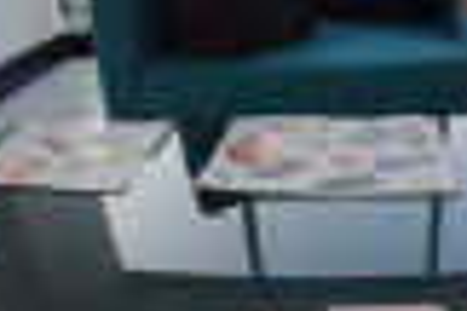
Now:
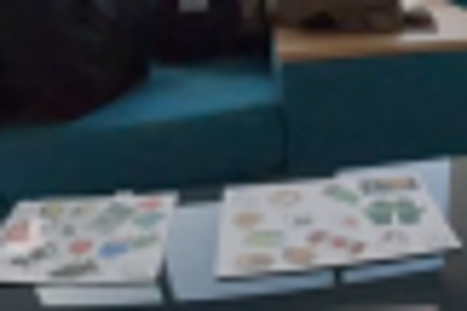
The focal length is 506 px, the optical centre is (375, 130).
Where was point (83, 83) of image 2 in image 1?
[265, 22]
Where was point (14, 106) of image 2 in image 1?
[177, 40]
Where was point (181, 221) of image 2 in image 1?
[456, 142]
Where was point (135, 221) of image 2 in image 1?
[401, 141]
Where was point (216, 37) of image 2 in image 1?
out of view
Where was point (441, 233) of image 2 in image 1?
out of view
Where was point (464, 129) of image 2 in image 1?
out of view
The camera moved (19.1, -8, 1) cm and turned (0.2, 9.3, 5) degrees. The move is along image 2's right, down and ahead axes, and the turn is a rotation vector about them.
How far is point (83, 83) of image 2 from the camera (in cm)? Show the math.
In image 1: (265, 22)
Lens distortion: too large to triangulate
Depth by eye ≈ 83.0 cm
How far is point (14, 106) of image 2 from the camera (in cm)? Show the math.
In image 1: (177, 40)
Lens distortion: too large to triangulate
Depth by eye ≈ 81.8 cm
